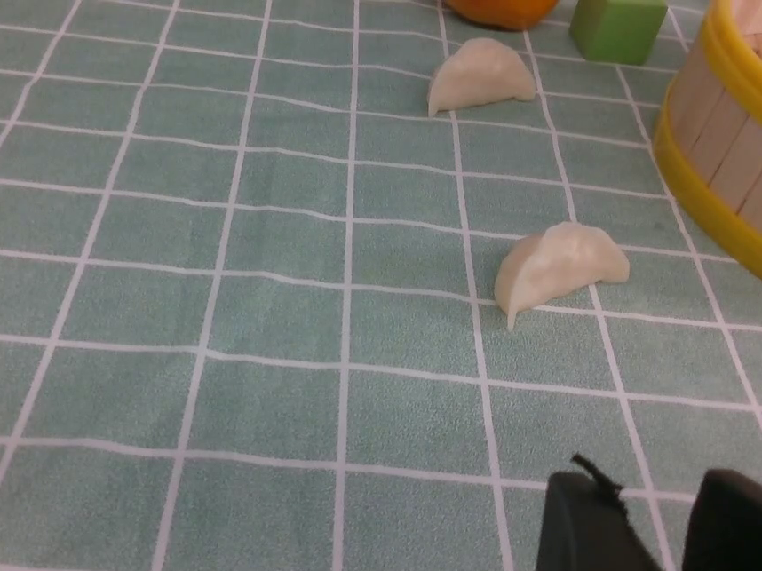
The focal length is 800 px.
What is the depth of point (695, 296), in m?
0.323
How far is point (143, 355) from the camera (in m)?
0.263
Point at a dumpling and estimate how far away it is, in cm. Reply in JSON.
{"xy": [484, 76], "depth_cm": 39.5}
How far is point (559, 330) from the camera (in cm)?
29.9
